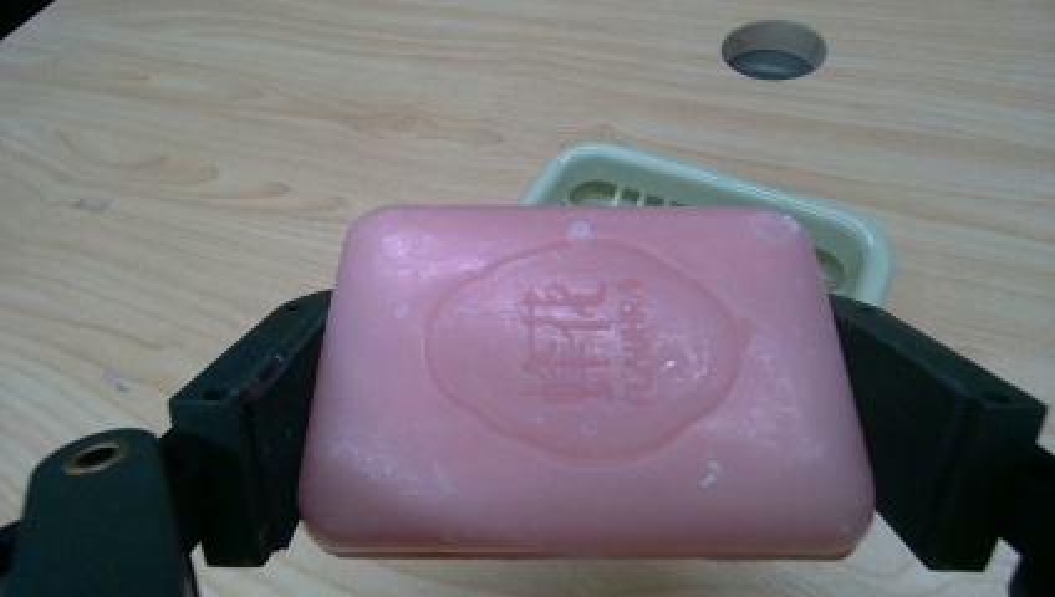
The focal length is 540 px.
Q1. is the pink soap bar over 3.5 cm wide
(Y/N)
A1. Y

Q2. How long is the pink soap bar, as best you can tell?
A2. 7.5 cm

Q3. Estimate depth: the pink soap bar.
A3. 7.3 cm

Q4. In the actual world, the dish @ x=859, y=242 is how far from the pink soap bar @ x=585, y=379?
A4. 14.1 cm

